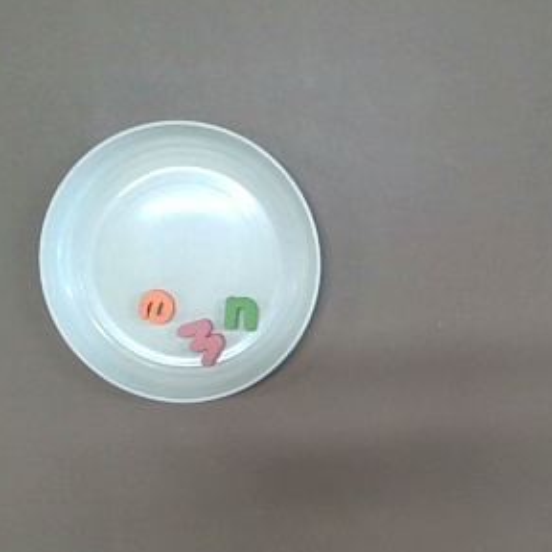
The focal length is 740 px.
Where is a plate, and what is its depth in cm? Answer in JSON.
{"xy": [179, 238], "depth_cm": 53.8}
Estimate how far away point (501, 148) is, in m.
0.53
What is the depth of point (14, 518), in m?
0.57
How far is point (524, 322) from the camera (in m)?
0.55
